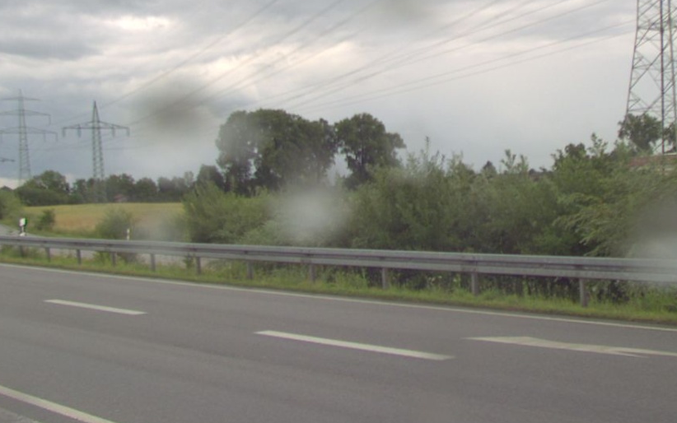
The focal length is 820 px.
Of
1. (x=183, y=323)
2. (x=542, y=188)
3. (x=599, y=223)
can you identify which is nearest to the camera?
(x=183, y=323)

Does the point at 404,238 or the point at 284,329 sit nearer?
the point at 284,329

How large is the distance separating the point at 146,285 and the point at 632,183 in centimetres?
1088

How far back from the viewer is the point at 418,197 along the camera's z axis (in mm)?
21853

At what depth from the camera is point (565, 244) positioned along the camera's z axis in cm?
1742

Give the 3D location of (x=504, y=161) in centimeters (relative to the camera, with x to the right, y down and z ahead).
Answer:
(408, -119, 1992)

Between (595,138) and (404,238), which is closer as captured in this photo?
(595,138)

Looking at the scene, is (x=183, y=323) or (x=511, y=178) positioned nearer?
(x=183, y=323)

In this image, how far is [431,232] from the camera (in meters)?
20.2

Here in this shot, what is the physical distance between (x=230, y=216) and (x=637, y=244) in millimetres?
36066

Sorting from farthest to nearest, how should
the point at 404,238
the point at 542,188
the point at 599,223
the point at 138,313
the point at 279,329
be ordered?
1. the point at 404,238
2. the point at 542,188
3. the point at 599,223
4. the point at 138,313
5. the point at 279,329

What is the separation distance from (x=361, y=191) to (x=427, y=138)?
4059mm

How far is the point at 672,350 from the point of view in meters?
8.40

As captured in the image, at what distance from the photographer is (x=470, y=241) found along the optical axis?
21.3 metres

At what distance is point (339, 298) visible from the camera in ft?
49.5

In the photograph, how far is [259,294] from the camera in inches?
622

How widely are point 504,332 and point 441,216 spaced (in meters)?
10.1

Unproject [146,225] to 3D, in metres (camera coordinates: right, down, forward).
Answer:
(-15.82, 1.16, 68.79)

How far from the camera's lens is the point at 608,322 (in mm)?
11194

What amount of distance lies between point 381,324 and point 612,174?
32.9 feet

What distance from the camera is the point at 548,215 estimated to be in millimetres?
18246

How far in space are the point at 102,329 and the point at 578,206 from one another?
402 inches

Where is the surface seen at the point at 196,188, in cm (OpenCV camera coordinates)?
(-905, -142, 5325)
